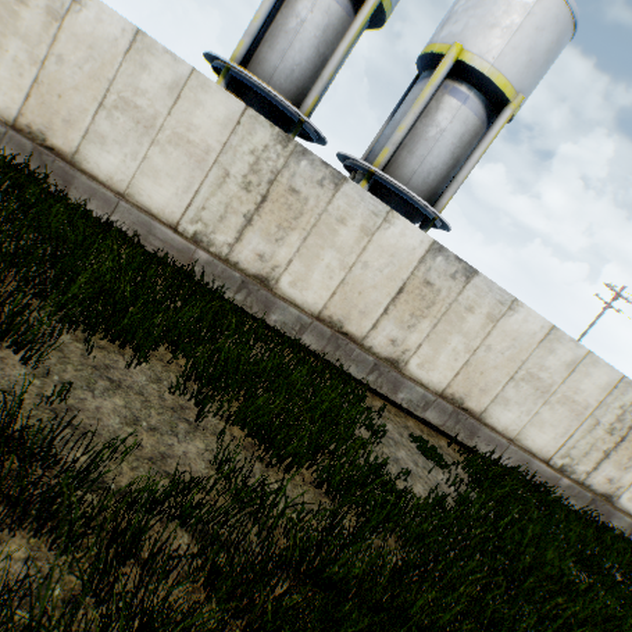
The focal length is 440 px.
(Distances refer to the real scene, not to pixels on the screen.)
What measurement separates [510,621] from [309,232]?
727cm

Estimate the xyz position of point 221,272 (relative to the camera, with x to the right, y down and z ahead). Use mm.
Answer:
(-2094, -953, 9663)

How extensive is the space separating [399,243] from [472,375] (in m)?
3.81

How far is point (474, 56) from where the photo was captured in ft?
47.1

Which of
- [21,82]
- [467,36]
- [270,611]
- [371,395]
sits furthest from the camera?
[467,36]

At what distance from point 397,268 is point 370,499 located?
571 cm

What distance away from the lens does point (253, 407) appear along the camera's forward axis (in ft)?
18.7

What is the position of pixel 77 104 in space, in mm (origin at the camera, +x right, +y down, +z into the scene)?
(-4722, -4167, 8441)

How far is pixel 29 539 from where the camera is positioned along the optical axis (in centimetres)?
292

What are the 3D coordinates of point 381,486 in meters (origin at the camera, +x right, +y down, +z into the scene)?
(0.95, 2.52, 6.69)

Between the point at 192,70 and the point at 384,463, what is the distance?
8.07 metres

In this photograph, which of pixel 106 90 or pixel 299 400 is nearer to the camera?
pixel 299 400

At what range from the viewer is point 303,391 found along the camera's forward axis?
741 centimetres

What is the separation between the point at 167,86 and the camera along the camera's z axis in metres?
8.52

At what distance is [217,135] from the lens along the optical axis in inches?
349

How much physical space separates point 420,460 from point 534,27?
45.7ft

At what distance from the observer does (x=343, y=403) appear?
8.14m

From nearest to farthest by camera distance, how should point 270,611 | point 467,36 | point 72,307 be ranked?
1. point 270,611
2. point 72,307
3. point 467,36

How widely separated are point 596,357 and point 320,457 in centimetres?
866

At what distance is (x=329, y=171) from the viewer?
9311 mm

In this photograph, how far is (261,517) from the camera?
4268 millimetres
